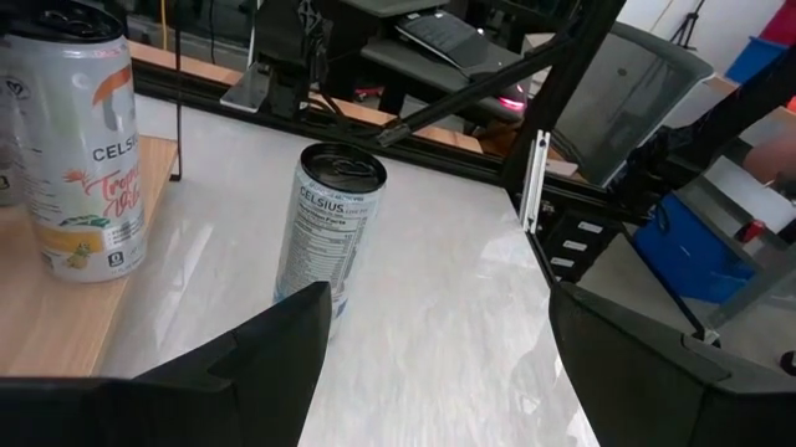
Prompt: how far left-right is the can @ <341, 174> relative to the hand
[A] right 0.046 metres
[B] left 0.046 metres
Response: B

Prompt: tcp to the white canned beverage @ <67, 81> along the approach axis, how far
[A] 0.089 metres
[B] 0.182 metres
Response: A

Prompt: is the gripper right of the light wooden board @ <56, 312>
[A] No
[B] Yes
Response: B

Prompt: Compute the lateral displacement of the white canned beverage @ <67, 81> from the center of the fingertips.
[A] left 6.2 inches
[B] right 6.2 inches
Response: A

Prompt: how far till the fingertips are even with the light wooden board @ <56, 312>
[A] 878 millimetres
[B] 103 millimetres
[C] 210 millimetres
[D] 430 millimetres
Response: B

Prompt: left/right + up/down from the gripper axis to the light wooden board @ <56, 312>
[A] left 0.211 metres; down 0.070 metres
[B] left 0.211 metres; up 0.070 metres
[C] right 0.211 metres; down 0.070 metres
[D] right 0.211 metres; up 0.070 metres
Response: A

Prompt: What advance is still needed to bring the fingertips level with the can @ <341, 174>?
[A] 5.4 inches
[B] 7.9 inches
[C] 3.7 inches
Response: A

